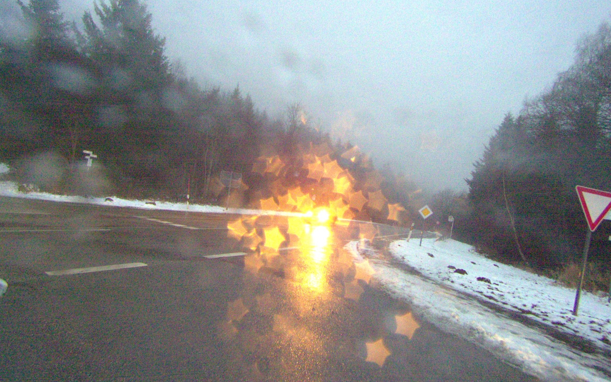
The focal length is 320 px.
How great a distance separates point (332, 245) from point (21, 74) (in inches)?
1385

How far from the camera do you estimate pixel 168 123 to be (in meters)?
35.7

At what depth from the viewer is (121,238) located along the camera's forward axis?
328 inches

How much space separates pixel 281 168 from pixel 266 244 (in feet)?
155

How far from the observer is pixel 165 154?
122 ft

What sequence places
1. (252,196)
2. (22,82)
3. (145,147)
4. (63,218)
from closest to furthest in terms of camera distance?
(63,218), (22,82), (145,147), (252,196)

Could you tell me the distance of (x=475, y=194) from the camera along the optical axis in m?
45.6

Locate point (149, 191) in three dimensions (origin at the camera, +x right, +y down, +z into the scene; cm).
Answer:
(-1253, 2, 2611)

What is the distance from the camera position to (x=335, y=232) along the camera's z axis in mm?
19943

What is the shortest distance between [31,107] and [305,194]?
39605 millimetres

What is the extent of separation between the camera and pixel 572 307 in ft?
24.4

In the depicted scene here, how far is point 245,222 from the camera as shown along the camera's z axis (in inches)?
709

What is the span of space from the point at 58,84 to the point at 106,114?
6096mm

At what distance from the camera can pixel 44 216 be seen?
10026mm

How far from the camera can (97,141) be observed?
3154cm

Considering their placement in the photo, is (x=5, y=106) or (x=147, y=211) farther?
(x=5, y=106)

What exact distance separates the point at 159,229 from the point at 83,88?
26767mm

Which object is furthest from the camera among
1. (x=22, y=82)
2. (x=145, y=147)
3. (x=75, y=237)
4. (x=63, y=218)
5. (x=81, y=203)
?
(x=145, y=147)

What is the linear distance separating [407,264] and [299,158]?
4504 cm

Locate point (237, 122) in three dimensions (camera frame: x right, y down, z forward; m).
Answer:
(-6.71, -6.56, 32.38)

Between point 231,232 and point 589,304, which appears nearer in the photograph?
point 589,304

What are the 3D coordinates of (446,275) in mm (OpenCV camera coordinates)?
(3837, 2209, 8634)
